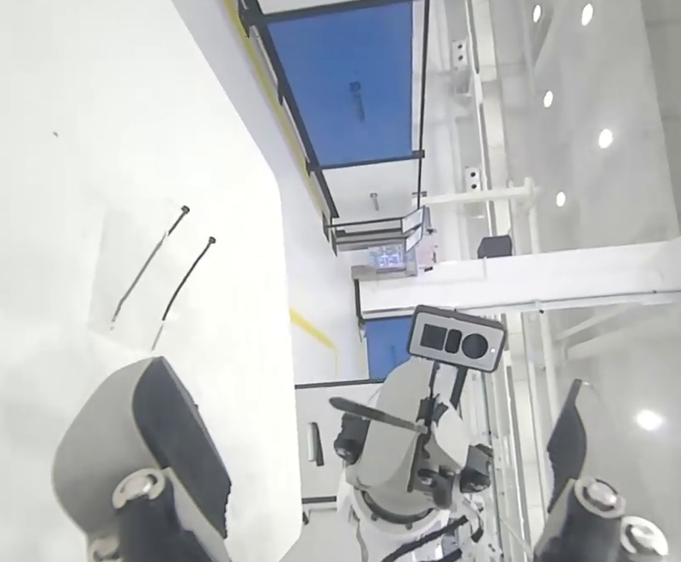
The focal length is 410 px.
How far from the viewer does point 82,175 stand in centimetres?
27.7

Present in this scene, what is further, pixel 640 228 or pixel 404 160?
pixel 640 228

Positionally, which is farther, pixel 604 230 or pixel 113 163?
pixel 604 230

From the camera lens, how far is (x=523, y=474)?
14.893ft

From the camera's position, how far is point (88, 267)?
26.3 cm

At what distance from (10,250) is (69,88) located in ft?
0.40

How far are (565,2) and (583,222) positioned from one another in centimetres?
249.0

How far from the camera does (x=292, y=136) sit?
3.06 meters

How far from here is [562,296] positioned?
344.8cm

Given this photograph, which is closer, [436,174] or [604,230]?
[604,230]

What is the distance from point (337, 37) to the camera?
237.1cm

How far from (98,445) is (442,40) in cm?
588.9

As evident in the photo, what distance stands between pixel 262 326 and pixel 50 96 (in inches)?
12.51

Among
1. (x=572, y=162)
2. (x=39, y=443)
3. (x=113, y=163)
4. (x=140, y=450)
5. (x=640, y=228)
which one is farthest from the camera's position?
(x=572, y=162)

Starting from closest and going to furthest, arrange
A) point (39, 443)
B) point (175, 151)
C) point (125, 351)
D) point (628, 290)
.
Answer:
point (39, 443)
point (125, 351)
point (175, 151)
point (628, 290)

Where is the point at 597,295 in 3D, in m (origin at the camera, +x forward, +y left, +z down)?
(3.336, -2.333, 0.121)

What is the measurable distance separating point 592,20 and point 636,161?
5.675ft

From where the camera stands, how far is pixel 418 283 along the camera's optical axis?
421.7 centimetres

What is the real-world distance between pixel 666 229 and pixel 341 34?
10.671ft

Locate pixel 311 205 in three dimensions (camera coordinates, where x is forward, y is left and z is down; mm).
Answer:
(3413, 224, -587)

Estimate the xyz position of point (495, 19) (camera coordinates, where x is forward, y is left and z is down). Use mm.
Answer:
(5382, -1967, -3183)

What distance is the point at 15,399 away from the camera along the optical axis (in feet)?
0.64

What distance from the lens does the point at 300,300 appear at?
2.88 metres
